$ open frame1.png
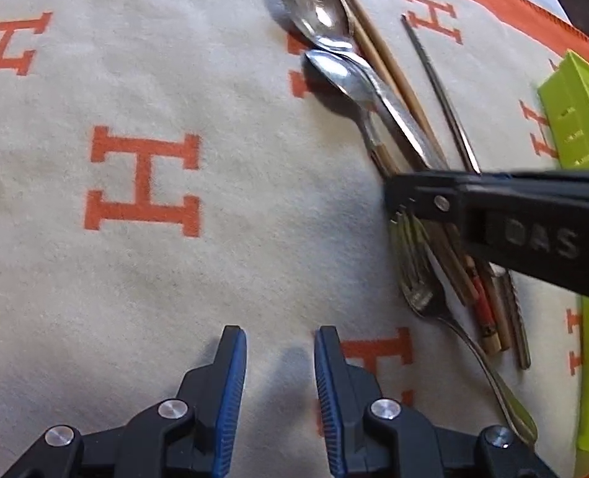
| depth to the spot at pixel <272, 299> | 14.2 cm |
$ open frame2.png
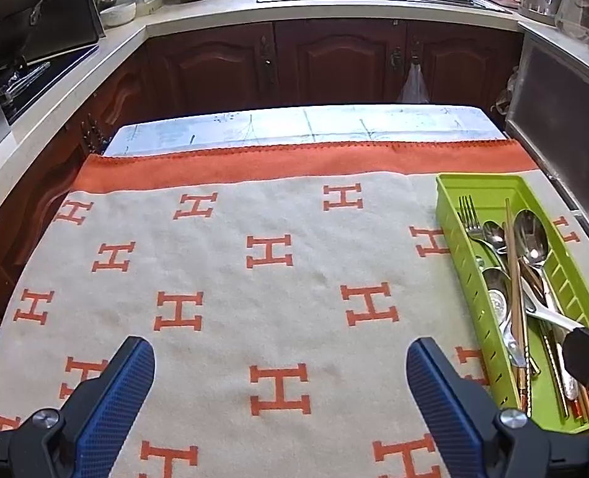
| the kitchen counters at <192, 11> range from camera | 91.0 cm |
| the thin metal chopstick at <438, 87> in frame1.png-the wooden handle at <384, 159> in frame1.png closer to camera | the wooden handle |
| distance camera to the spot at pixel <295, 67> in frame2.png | 96.5 cm |
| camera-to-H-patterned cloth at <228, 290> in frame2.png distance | 35.0 cm |
